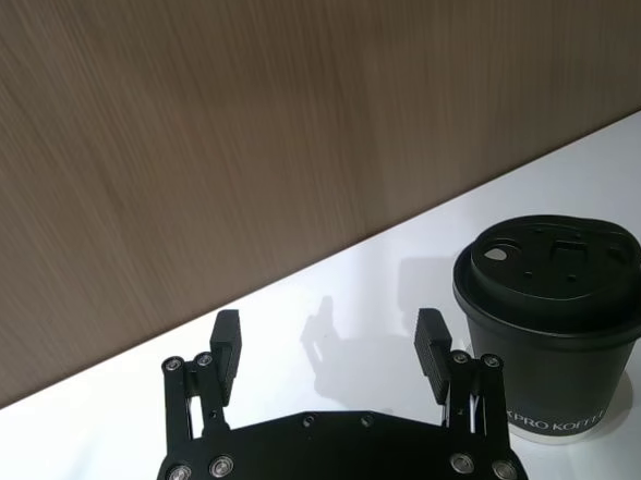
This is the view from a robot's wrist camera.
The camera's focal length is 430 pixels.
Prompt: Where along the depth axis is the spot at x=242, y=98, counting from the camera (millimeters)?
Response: 341mm

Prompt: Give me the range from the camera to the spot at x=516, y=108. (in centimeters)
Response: 48.4cm

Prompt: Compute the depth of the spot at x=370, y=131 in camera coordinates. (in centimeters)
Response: 40.8cm

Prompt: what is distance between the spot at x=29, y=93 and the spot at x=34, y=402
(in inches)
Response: 9.4in

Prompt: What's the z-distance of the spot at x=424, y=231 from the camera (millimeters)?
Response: 437mm

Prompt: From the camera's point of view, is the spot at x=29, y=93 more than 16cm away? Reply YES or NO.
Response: YES

